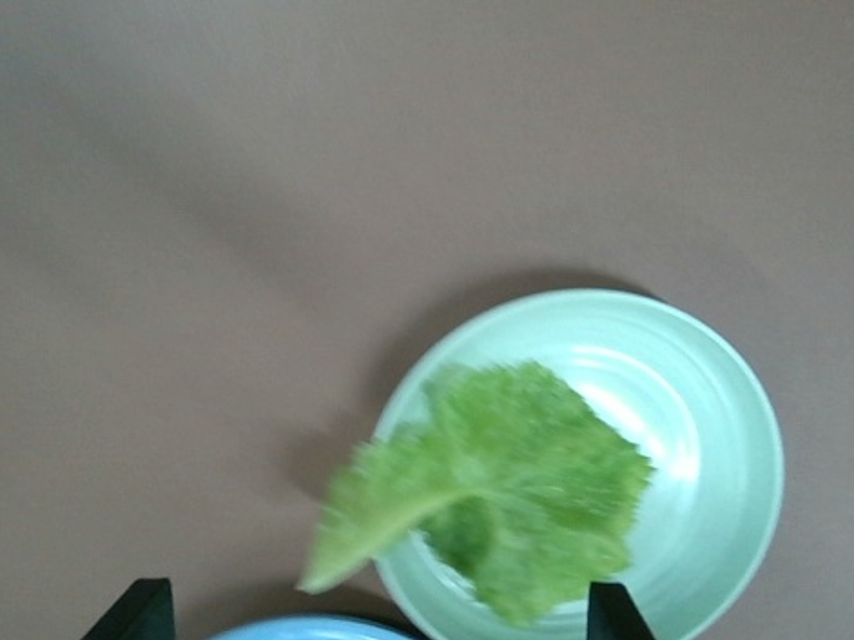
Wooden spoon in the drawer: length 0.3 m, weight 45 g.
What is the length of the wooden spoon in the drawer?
The wooden spoon is 0.3 m long.
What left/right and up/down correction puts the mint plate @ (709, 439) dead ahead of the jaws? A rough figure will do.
0.15 m to the right and 0.00 m up, roughly.
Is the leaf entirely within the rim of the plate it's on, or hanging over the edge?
Hanging over the edge
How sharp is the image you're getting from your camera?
Somewhat blurry
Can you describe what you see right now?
A green lettuce leaf lies on a mint-green plate on a plain brownish-grey surface, with the edge of a blue object and two dark gripper tips at the bottom.
